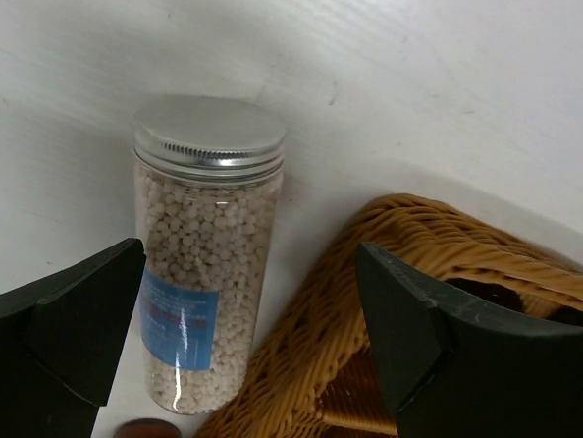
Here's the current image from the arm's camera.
> Want to know: the tray at 336,310 or the silver-capped bottle at 205,262, nearer the gripper tips? Answer in JSON.
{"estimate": "silver-capped bottle"}
